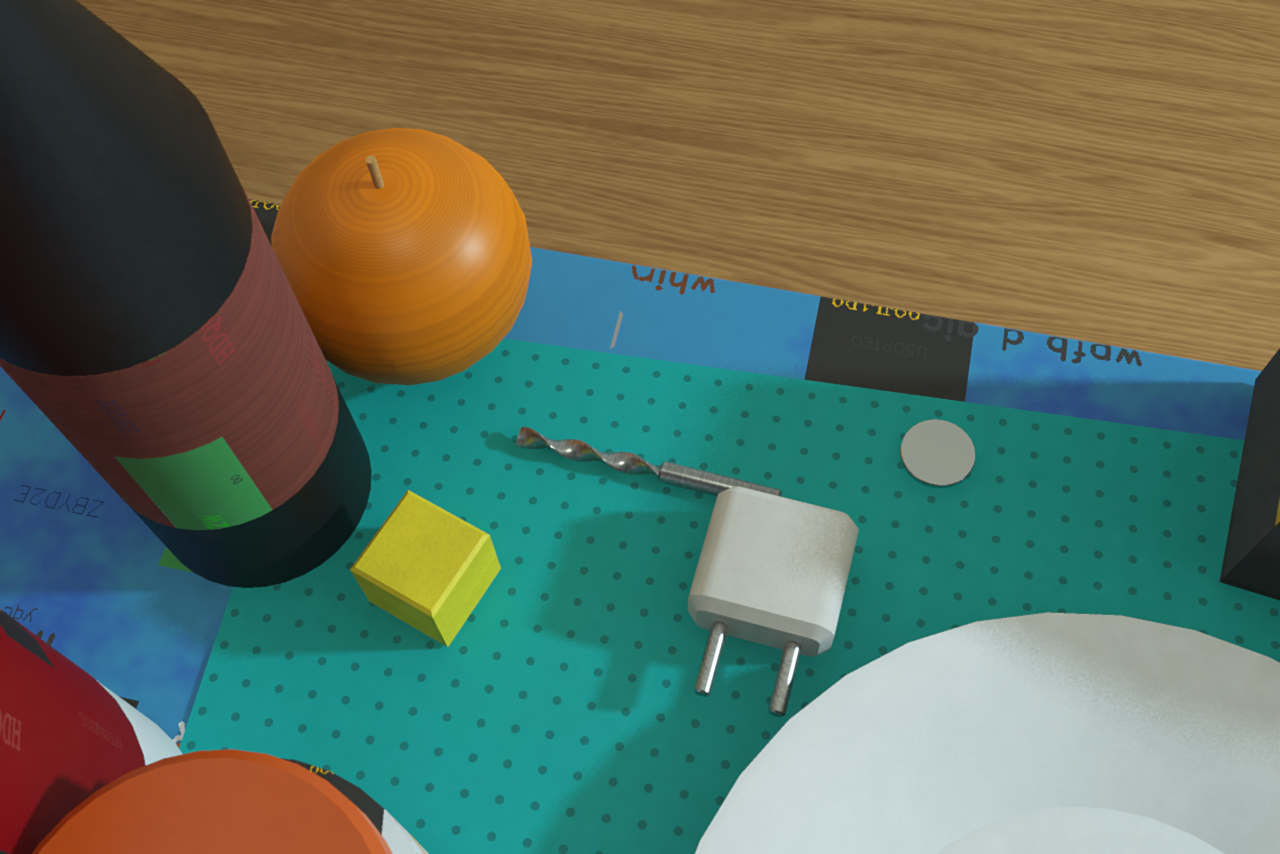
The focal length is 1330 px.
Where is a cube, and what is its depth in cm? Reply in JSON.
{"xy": [427, 567], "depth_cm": 33.0}
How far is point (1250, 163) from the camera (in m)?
1.542
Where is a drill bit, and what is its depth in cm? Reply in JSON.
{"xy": [639, 465], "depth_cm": 36.4}
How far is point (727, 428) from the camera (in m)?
0.374
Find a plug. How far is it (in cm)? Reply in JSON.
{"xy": [770, 581], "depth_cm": 33.2}
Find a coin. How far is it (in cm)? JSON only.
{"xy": [937, 453], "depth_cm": 36.6}
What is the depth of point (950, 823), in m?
0.317
